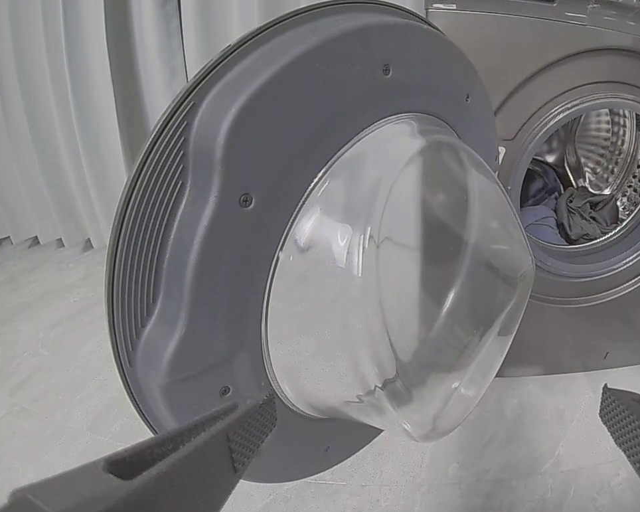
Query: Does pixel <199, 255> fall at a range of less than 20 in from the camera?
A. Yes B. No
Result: A
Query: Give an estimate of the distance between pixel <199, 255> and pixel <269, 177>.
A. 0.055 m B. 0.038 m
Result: A
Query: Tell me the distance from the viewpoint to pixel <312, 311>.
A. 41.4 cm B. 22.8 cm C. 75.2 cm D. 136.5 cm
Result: B
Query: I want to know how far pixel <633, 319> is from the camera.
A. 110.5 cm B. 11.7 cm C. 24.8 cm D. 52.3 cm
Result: D
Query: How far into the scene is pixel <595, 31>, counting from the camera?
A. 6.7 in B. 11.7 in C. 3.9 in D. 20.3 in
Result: B
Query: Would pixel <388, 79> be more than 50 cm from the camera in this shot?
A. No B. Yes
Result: A
